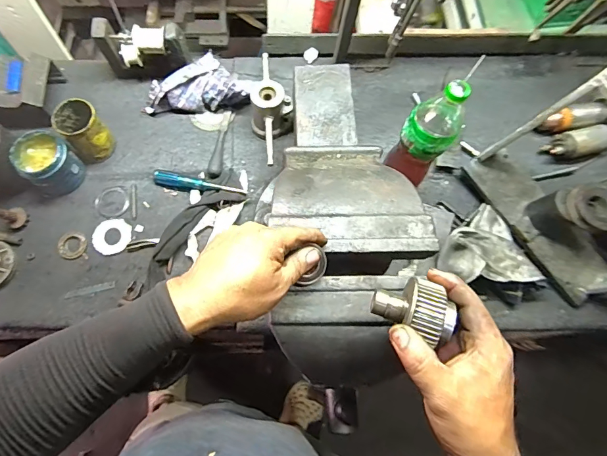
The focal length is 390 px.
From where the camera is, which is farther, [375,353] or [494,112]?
[494,112]

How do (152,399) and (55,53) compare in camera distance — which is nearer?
(55,53)

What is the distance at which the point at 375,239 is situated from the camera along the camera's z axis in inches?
18.47

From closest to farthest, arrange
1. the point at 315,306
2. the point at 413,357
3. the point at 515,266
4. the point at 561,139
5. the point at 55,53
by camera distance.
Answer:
the point at 413,357
the point at 315,306
the point at 515,266
the point at 561,139
the point at 55,53

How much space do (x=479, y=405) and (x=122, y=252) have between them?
0.615 metres

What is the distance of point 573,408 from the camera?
4.816ft

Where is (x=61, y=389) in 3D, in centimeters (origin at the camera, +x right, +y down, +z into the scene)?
(-20.9, 13.9, 33.3)

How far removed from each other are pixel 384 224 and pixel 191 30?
0.849 metres

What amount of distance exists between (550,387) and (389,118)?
1219 millimetres

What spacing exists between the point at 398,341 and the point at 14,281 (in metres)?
0.693

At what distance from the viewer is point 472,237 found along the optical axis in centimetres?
69.6

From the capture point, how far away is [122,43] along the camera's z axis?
71.8 cm

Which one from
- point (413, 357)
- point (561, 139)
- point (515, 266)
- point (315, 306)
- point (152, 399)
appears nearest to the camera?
point (413, 357)

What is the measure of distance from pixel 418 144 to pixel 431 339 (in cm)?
35.2

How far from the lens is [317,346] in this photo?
1.465 feet

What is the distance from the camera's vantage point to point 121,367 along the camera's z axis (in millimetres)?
344

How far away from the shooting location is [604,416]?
4.689 ft

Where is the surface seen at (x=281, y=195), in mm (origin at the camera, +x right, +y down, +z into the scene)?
(-29, -42, 491)

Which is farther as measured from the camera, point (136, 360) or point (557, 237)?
point (557, 237)

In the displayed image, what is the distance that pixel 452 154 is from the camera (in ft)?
2.594

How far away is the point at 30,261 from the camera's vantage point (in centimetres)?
69.3

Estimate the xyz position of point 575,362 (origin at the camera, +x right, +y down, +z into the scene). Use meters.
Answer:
(0.907, 0.444, 1.454)

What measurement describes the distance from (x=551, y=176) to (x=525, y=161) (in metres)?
0.055
